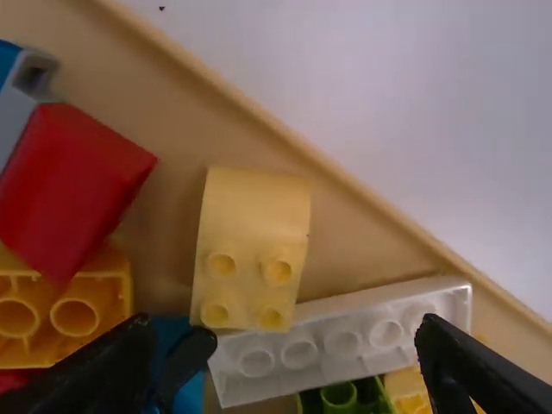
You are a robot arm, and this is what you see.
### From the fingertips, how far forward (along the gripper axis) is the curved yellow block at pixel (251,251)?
about 0.5 in

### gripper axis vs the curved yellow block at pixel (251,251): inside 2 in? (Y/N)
Y

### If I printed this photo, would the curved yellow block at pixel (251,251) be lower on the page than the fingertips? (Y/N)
N

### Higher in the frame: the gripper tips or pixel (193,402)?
the gripper tips

